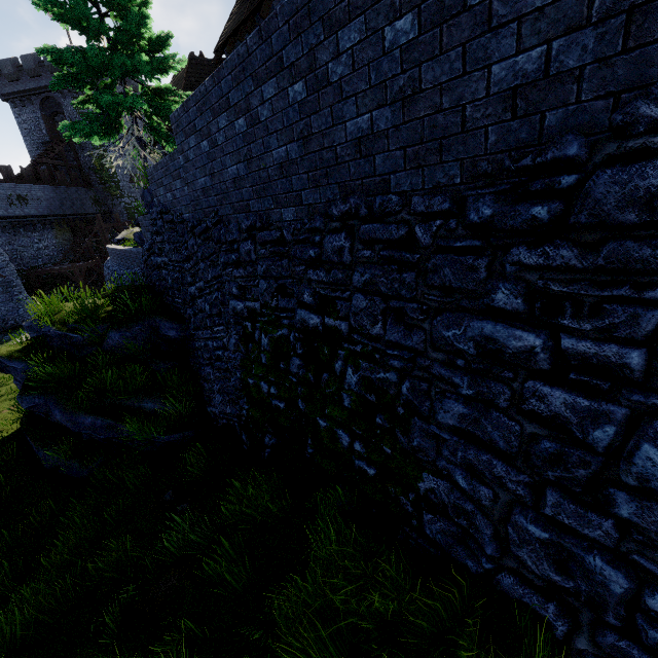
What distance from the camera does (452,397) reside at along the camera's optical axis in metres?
3.03

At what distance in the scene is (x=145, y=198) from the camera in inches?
455

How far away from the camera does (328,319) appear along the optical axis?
14.2 ft

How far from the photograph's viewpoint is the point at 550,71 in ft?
6.77

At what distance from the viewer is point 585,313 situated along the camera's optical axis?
2164mm

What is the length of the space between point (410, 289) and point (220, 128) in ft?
14.6

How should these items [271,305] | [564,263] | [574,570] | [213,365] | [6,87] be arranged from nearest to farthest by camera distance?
[564,263]
[574,570]
[271,305]
[213,365]
[6,87]

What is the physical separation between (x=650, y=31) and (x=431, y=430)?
3054 mm

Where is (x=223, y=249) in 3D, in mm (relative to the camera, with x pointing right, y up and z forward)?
(-2067, 1563, 6453)

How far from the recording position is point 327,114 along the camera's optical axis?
357cm

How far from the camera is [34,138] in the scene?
37.3 m

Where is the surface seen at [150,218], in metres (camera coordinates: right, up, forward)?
(-5.47, 3.39, 10.09)

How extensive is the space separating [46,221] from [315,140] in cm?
3889

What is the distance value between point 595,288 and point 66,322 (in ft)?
38.8

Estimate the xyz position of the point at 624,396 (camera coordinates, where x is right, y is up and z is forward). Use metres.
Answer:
(1.82, -0.42, 2.03)

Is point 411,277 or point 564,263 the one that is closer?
point 564,263

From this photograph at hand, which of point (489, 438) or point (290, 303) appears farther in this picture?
point (290, 303)

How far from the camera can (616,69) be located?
1850mm

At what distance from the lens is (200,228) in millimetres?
7242

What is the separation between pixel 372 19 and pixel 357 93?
0.53 metres

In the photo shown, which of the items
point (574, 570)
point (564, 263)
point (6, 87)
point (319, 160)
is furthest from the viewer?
point (6, 87)

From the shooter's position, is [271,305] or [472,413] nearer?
[472,413]

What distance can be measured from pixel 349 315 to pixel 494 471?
2.21 meters
